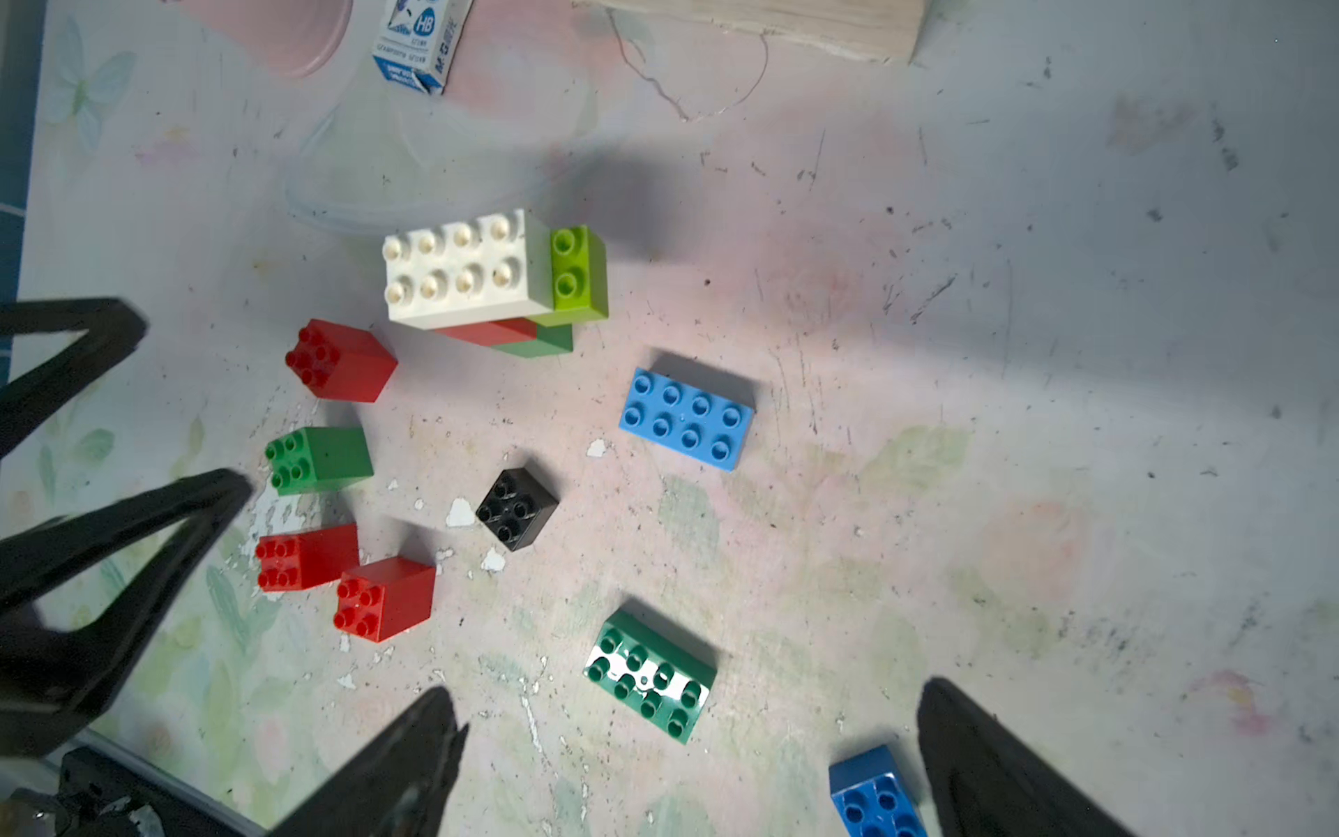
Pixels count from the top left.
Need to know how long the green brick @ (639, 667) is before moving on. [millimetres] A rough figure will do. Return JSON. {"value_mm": 62}
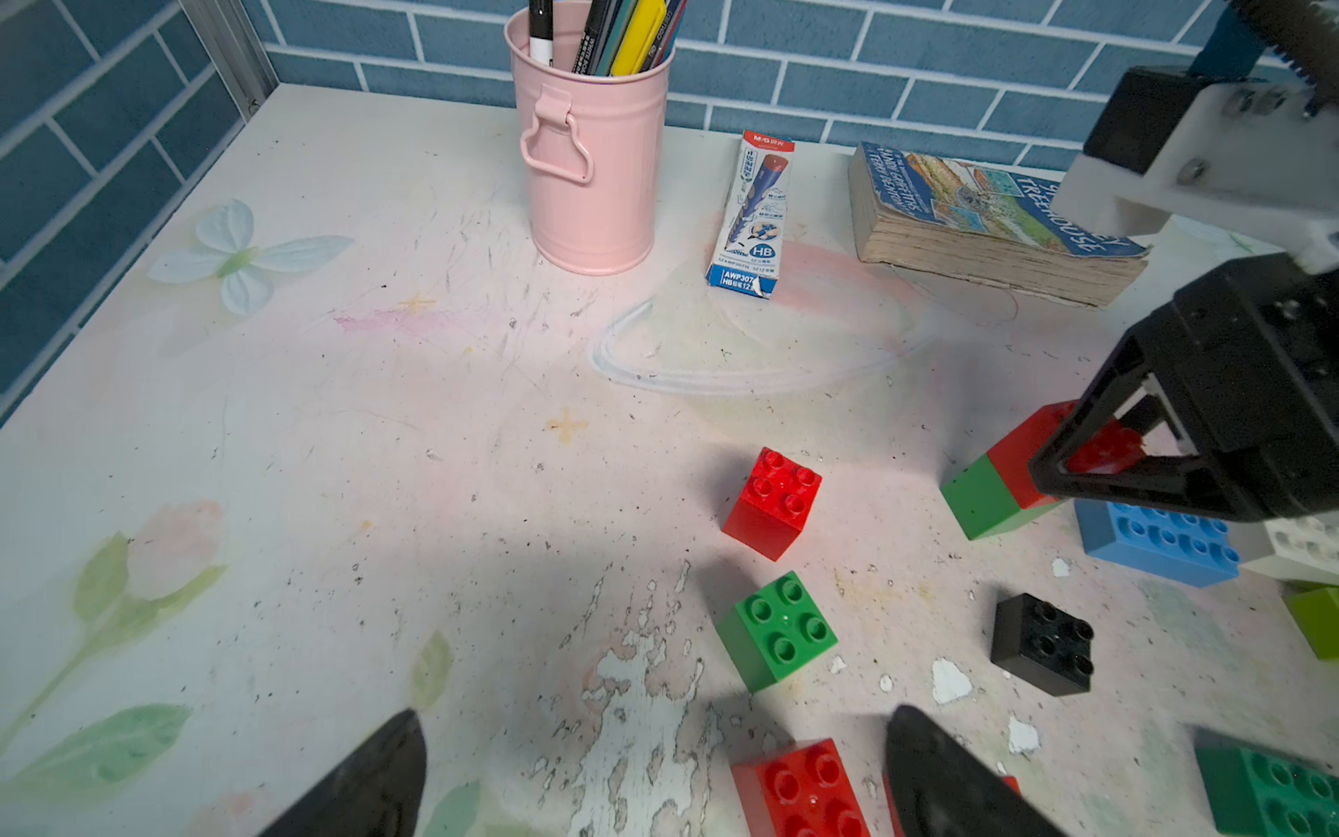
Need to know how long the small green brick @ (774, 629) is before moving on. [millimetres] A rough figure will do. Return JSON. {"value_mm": 44}
